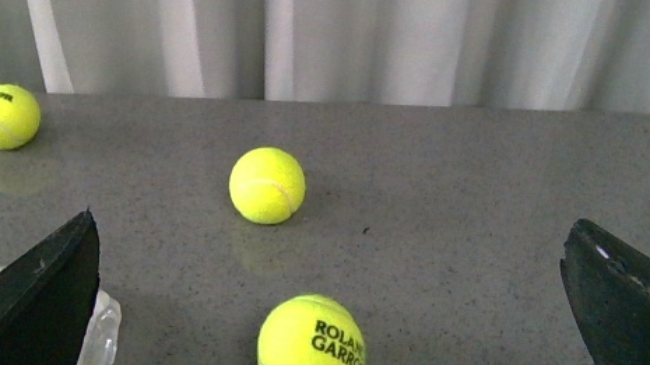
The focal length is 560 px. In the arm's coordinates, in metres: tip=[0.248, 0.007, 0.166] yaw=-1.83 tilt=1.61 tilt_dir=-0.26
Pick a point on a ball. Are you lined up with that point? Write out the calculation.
Ball: at (311, 353)
Going straight down, the gripper lands: below the image
Gap right in the image ~ 0.008 m
Gap up in the image ~ 0.146 m
Image right, in the arm's axes = (cos(yaw), sin(yaw)) = (cos(-1.83), sin(-1.83)) = (-0.256, -0.967)
Image up, in the arm's axes = (-sin(yaw), cos(yaw)) = (0.967, -0.256)
Move = gap right * image right + gap up * image up = 0.008 * (-0.256, -0.967) + 0.146 * (0.967, -0.256) = (0.139, -0.045) m
Goal = tip + move = (0.248, 0.007) + (0.139, -0.045) = (0.387, -0.038) m
Distance to move = sqrt(0.139**2 + (-0.045)**2) = 0.146 m
Lined up (within 0.02 m)? 0.146 >= 0.02, so no
